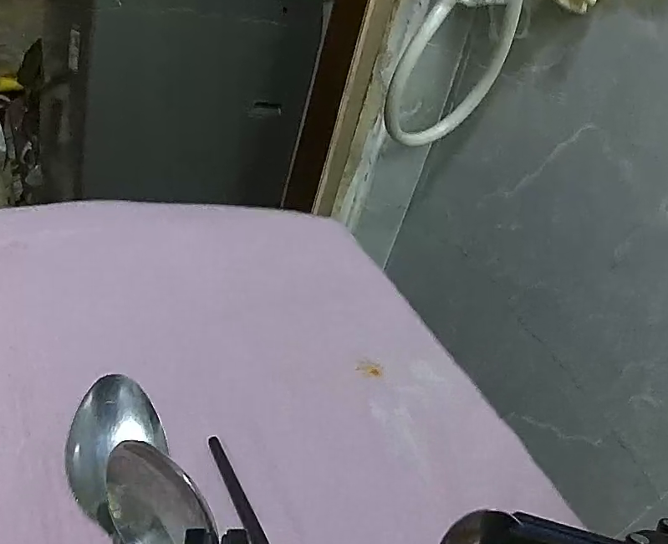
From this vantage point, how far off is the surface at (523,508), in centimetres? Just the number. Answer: 20.3
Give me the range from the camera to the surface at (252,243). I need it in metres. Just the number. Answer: 0.300
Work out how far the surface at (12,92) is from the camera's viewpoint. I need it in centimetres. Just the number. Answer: 130.7
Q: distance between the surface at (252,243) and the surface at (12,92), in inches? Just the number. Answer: 57.6
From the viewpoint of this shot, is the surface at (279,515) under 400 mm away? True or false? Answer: True.
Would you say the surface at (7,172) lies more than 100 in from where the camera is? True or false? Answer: False.
